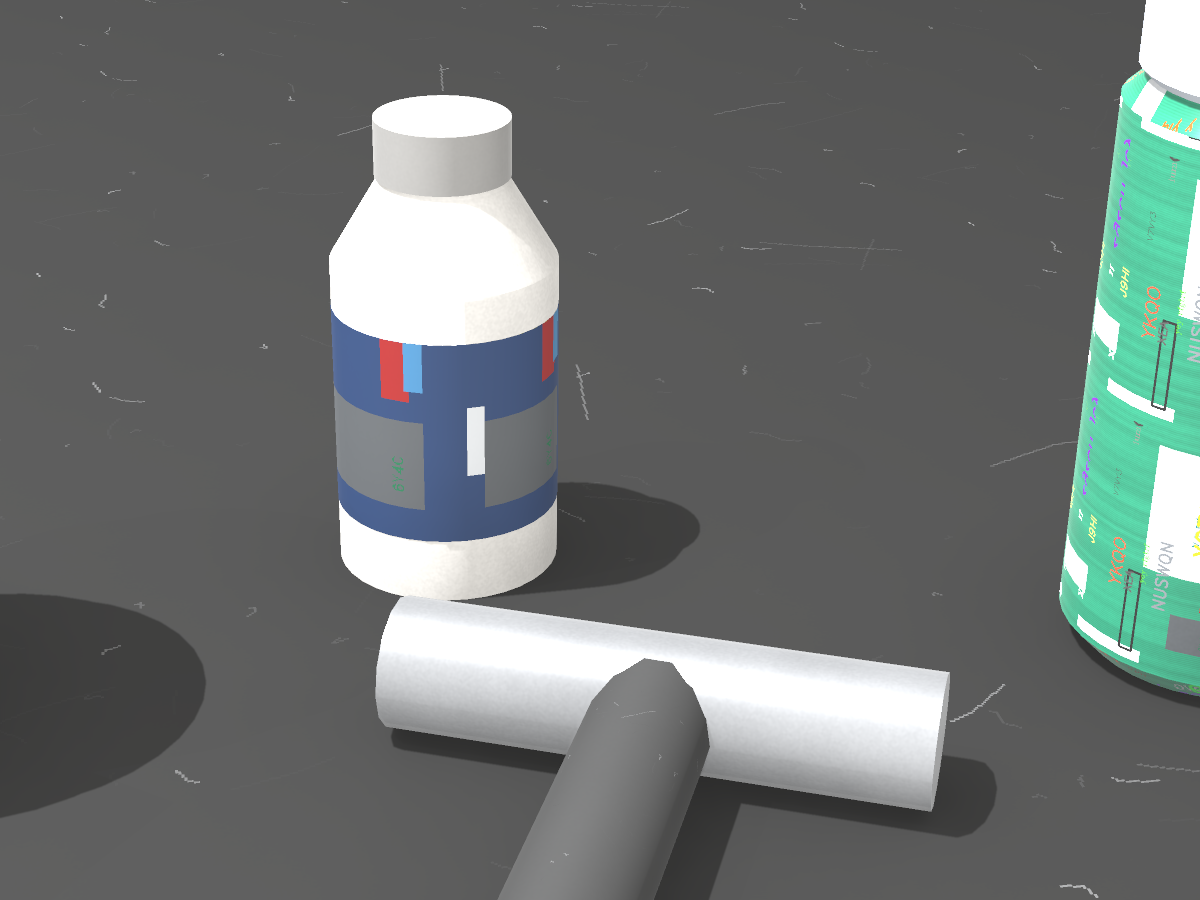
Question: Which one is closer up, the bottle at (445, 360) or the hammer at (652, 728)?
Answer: hammer

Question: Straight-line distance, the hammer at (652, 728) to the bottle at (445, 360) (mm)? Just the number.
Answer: 104

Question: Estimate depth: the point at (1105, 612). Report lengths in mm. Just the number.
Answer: 467

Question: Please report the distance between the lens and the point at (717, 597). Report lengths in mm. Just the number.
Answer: 501

